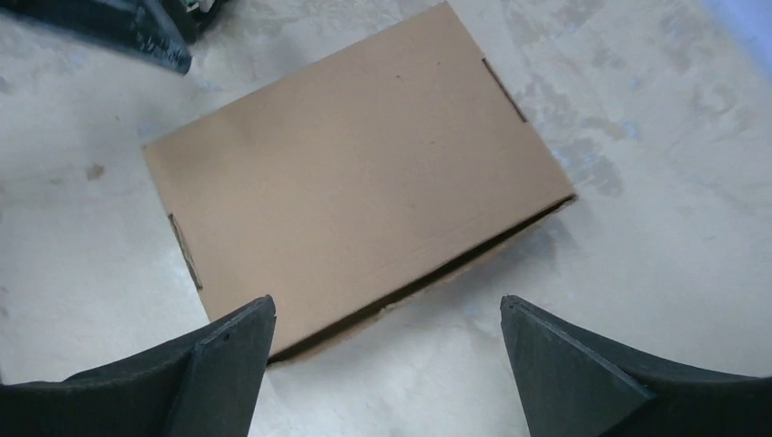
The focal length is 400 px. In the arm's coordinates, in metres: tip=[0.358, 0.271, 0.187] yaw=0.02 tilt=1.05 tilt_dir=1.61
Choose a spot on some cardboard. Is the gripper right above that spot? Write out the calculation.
Cardboard: pixel (341, 181)
Spot straight below the gripper: (395, 304)
Error right in the picture: about -0.037 m
Error up in the picture: about 0.085 m
Picture right, in the arm's axes = (cos(yaw), sin(yaw)) = (cos(0.02), sin(0.02)) = (1.000, 0.020)
Picture up, in the arm's axes = (-sin(yaw), cos(yaw)) = (-0.020, 1.000)
Move = error right * picture right + error up * picture up = -0.037 * (1.000, 0.020) + 0.085 * (-0.020, 1.000) = (-0.039, 0.084) m
New position = tip + move = (0.358, 0.271) + (-0.039, 0.084) = (0.319, 0.355) m
Distance to move = sqrt((-0.039)^2 + 0.084^2) = 0.093 m
Lined up (within 0.02 m)? 0.093 >= 0.02, so no
